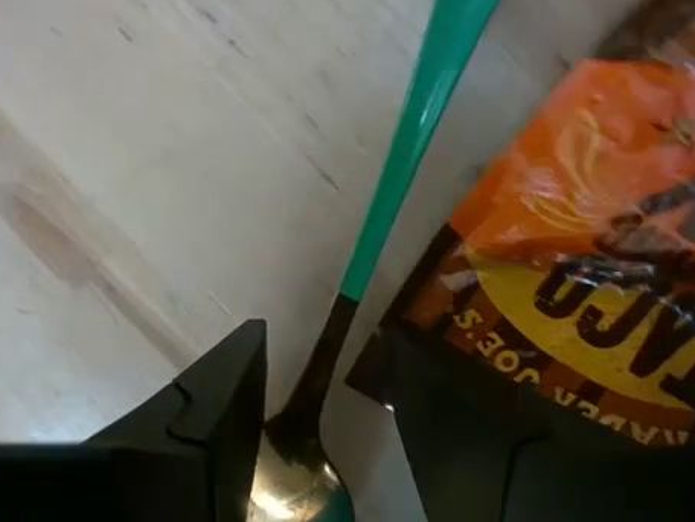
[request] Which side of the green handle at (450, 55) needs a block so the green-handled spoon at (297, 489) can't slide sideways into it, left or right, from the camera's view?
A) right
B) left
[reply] B
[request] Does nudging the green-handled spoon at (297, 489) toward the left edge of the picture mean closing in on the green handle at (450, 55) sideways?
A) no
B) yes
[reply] A
